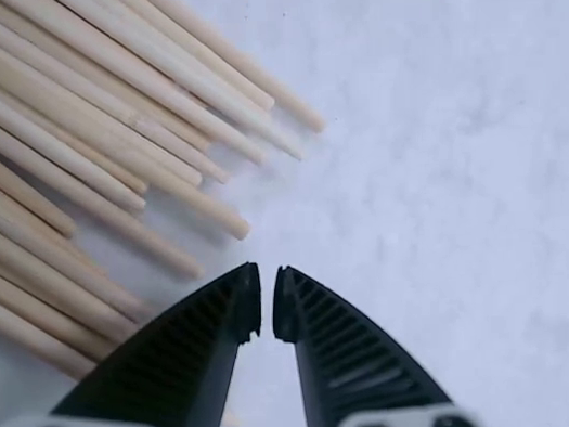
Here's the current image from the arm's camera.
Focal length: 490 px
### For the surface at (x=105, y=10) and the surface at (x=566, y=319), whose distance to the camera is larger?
I'd go with the surface at (x=566, y=319).

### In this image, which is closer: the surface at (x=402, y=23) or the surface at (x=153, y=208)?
The surface at (x=153, y=208) sits closer.

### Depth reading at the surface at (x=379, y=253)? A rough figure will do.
6 inches or so.

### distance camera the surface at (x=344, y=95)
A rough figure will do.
Estimated at 7 inches.

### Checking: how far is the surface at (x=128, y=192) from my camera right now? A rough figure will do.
Maybe 5 inches.

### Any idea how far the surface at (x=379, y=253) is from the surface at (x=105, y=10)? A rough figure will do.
It's about 4 inches.

